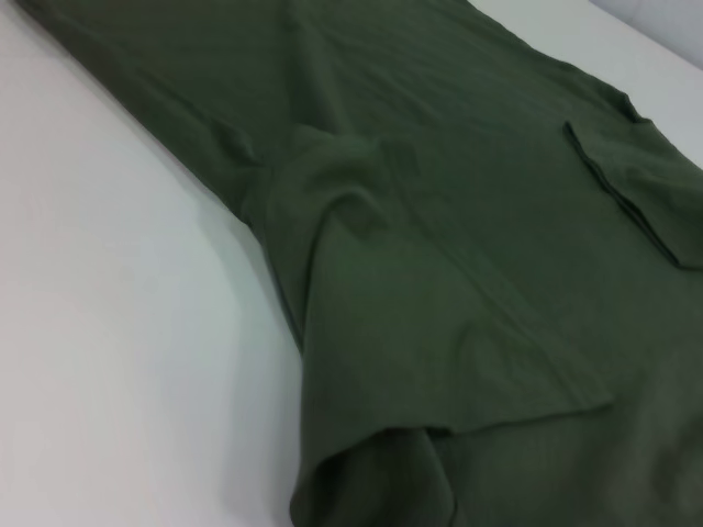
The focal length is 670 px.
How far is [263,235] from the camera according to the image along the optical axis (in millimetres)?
311

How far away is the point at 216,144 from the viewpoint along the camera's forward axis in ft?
1.194

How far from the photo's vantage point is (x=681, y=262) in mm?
423

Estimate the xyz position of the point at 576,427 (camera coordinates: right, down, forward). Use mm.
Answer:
(95, 66, 277)

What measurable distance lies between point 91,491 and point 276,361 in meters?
0.083

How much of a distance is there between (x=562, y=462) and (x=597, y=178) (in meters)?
0.281

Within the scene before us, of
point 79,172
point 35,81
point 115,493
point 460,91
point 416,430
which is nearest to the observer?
point 115,493

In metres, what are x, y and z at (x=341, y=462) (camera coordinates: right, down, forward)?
(-0.001, 0.067, 0.231)

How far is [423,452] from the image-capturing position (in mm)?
238

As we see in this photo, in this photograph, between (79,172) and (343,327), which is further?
(79,172)

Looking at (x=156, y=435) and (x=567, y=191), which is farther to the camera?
(x=567, y=191)

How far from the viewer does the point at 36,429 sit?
20.4 centimetres

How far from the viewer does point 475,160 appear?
0.452m

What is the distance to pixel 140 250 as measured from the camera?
0.281 m

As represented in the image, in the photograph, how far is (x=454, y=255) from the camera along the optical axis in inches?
13.80

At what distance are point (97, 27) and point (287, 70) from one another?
0.413ft

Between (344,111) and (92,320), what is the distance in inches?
10.13
